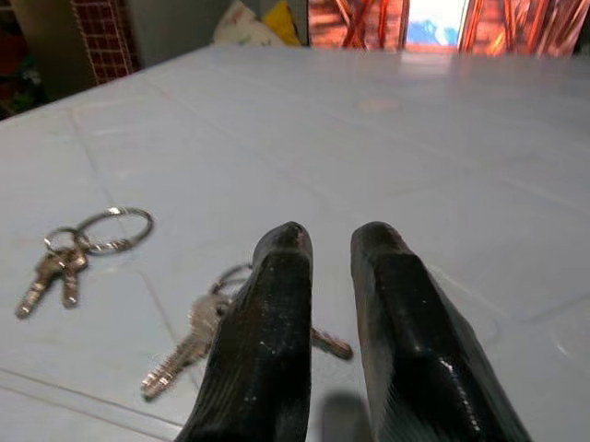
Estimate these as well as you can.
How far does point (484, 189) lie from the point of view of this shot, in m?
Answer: Looks like 0.24 m.
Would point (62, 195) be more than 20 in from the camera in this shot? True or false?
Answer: false
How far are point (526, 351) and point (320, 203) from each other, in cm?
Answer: Just about 13 cm.
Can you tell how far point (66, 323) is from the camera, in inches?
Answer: 6 in, roughly.
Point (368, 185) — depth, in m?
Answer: That's 0.24 m.
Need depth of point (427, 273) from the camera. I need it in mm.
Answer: 72 mm from the camera.
